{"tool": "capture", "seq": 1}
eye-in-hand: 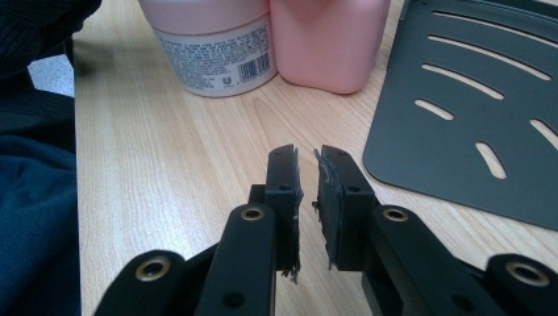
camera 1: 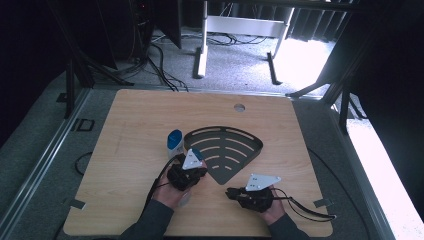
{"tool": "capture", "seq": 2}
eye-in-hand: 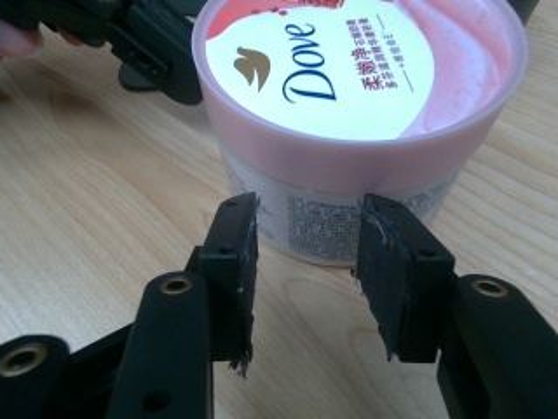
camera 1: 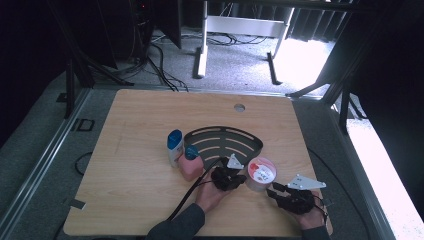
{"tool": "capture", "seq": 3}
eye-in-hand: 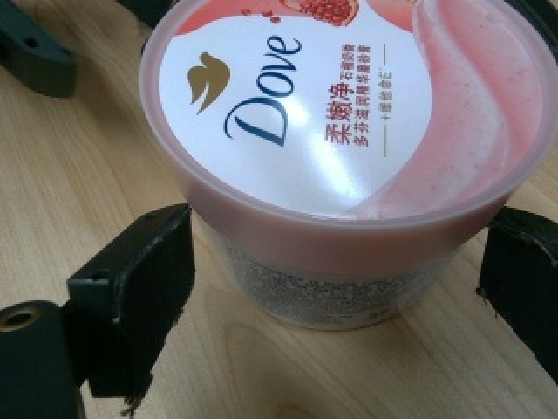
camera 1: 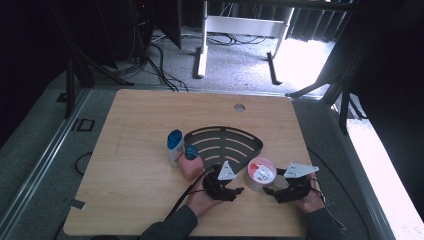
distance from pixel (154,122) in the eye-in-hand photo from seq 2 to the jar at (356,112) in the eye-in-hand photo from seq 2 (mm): 131
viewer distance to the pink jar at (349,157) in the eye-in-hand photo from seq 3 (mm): 71
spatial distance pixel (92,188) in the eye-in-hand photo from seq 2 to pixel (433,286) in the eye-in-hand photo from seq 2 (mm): 153
